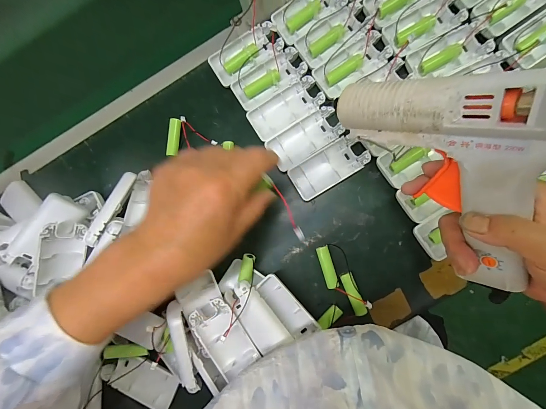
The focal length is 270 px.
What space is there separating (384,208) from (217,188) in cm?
22.1

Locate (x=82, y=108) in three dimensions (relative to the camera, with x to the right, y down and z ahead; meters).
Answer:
(-0.280, -0.141, 0.391)

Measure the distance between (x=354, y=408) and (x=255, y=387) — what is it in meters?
0.075

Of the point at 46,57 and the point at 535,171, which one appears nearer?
the point at 535,171

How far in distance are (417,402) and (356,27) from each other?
389 mm

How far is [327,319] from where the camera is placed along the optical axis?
308 mm

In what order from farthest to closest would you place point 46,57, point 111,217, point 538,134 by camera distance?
point 46,57
point 111,217
point 538,134

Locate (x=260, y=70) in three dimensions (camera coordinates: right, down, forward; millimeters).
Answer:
(-16, -173, 344)

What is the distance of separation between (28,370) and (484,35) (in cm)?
52.6

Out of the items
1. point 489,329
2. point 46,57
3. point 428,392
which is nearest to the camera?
point 428,392

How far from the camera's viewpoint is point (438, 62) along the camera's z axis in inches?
12.37

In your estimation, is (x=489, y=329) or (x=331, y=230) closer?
(x=331, y=230)

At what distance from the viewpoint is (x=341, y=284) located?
12.35 inches

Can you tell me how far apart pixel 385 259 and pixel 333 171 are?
0.401 feet

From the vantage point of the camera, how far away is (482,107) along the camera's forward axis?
0.168 metres

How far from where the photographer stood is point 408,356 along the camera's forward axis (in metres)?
0.209

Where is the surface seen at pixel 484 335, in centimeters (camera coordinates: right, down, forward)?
(82.1, 51.1, 103.3)

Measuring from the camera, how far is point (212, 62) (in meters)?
0.346

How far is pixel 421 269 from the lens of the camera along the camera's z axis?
1.025 feet

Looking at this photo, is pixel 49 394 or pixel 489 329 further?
pixel 489 329

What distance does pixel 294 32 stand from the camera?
0.341 m

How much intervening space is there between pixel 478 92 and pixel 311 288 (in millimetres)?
249

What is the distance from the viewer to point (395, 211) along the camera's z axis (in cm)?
31.8
